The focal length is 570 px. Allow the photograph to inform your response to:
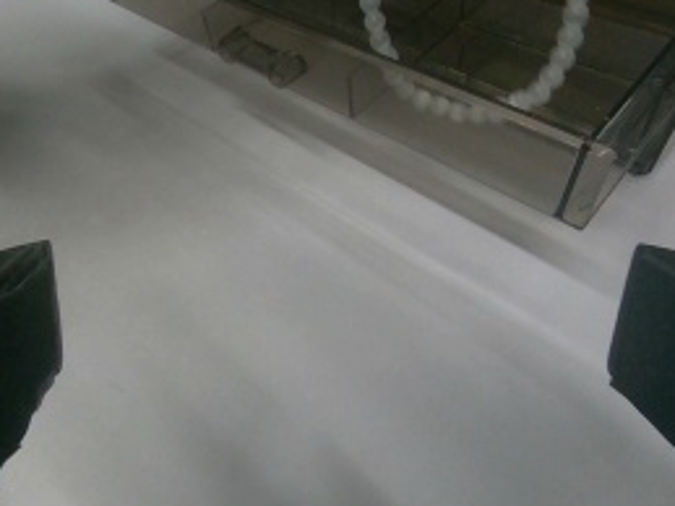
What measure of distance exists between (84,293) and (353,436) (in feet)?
0.337

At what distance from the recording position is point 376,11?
0.812ft

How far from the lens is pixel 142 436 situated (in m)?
0.158

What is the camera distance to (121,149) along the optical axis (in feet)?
0.764

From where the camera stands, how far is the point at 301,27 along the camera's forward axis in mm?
176

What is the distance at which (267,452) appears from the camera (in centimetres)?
15.6

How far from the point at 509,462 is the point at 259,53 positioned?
0.147 meters

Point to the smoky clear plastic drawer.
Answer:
[454,126]

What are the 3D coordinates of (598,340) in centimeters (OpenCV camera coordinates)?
(7.6, 2.6, 17.7)

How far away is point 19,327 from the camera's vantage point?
71mm

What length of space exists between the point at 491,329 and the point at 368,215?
0.193 ft

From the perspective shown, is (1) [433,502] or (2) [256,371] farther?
(2) [256,371]

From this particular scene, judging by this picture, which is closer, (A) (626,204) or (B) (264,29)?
(B) (264,29)

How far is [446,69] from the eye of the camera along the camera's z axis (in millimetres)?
242

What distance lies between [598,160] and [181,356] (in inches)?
5.03

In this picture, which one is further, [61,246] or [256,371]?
[61,246]

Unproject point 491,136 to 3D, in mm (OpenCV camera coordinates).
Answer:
(41, -32, 158)

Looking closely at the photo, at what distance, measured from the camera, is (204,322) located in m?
0.181
